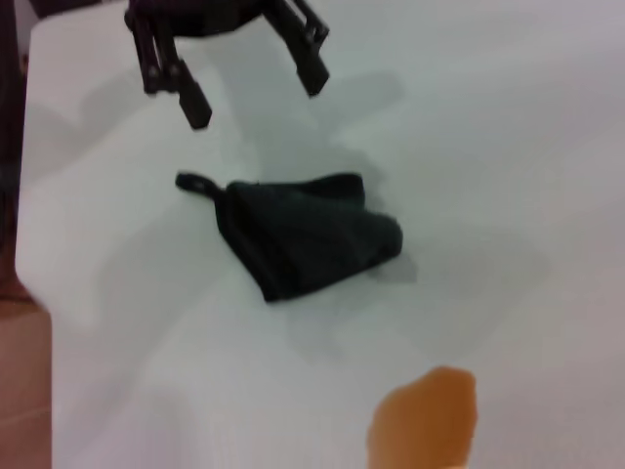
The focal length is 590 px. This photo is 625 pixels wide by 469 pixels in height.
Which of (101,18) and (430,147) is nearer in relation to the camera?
(430,147)

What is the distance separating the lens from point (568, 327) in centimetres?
31.6

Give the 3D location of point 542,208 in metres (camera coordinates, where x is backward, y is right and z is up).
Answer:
(-0.377, 0.142, 0.018)

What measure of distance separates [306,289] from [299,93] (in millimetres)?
213

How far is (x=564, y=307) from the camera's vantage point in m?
0.325

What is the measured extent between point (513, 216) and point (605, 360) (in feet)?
0.351

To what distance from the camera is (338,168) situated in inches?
16.56

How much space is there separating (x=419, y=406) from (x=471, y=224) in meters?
0.131

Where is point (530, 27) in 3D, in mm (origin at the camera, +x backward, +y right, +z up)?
(-530, 188, 186)

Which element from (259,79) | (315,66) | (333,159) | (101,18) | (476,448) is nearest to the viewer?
(476,448)

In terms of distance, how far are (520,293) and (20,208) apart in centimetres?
34.0

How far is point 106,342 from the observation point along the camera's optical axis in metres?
0.334

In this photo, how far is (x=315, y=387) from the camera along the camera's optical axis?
302mm

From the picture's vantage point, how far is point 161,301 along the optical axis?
0.351m

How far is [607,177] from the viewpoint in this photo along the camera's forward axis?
0.393 m

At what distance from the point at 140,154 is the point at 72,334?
0.540 ft

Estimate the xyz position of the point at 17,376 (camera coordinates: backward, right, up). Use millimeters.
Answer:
(-1197, -605, -281)

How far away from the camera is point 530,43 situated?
0.512 metres

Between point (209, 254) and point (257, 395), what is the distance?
108 millimetres

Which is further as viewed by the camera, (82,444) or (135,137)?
(135,137)

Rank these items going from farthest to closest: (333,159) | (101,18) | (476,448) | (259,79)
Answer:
(101,18)
(259,79)
(333,159)
(476,448)

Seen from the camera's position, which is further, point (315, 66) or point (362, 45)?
point (362, 45)

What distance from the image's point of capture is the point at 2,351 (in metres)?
1.241
